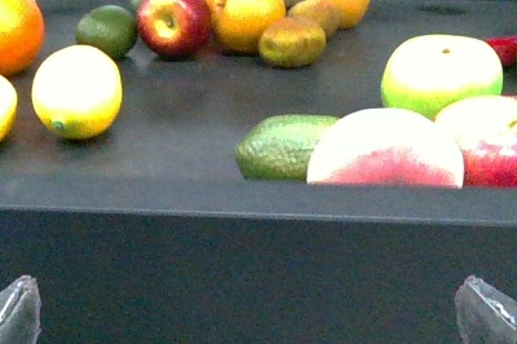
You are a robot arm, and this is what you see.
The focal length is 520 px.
(1) The gripper must shift which way to line up with the avocado, left or right?
a) left b) right
Solution: b)
(2) In gripper-forward terms, how far away is the avocado from the tips?
a) 33.6 cm b) 56.8 cm c) 19.8 cm
Solution: c)
